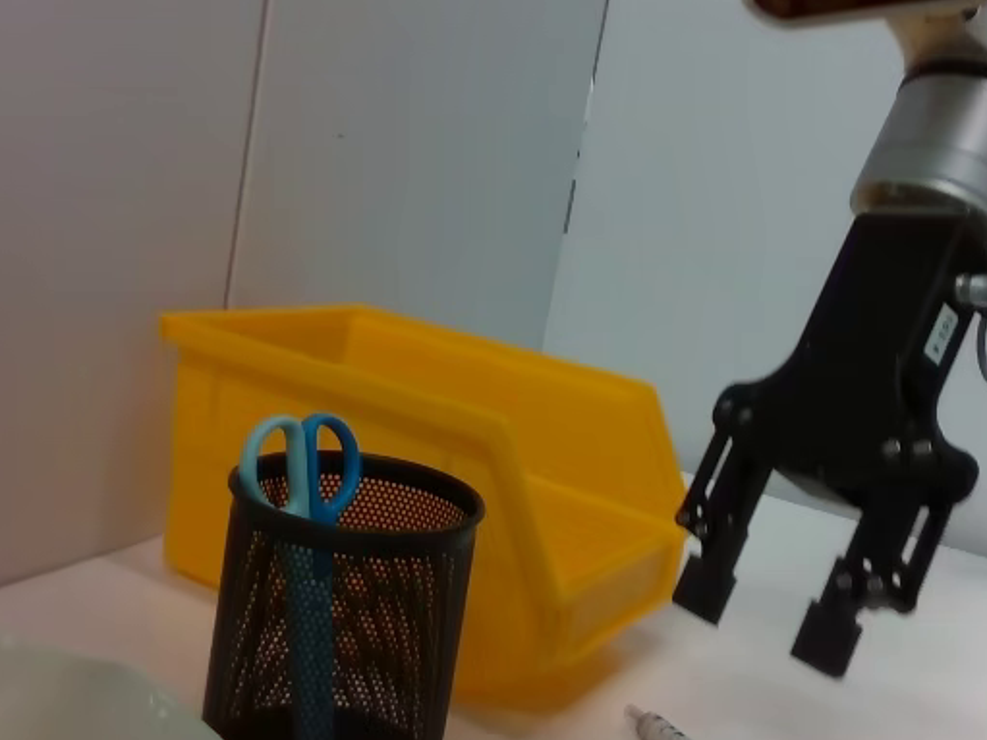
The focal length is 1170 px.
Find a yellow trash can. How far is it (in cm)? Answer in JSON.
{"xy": [563, 449], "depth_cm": 57.6}
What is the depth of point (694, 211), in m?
0.899
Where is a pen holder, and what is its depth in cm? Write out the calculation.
Position in the image: (340, 621)
Endpoints: (216, 614), (456, 641)
Size in pixels = √((456 − 216)² + (641 − 614)²) = 242 px
Actual size ≈ 7.6 cm
Distance from the camera = focal length × actual size ÷ size in pixels = 1170 × 7.6 ÷ 242 = 36.7 cm
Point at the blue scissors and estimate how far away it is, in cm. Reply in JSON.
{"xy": [306, 569], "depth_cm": 34.8}
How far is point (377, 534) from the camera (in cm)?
34.4
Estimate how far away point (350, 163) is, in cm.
66.4
